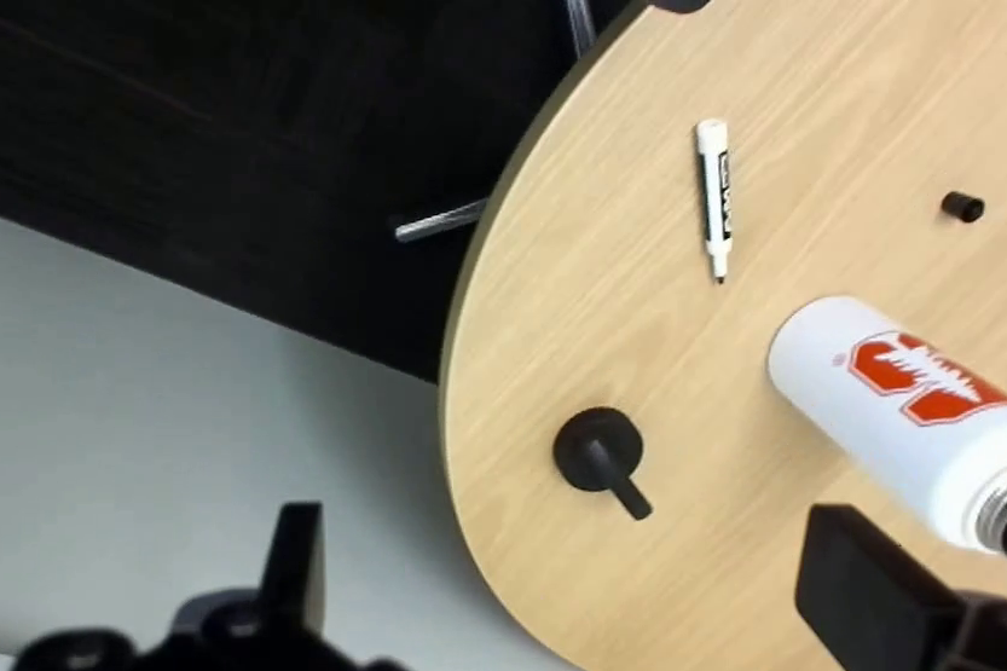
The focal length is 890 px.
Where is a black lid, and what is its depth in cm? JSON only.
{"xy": [597, 450], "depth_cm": 66.0}
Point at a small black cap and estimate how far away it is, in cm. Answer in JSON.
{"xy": [961, 206], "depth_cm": 63.7}
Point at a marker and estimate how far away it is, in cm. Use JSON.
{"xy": [715, 200], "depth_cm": 60.6}
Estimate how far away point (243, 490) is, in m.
0.885
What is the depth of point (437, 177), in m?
1.303
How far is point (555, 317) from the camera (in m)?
0.645
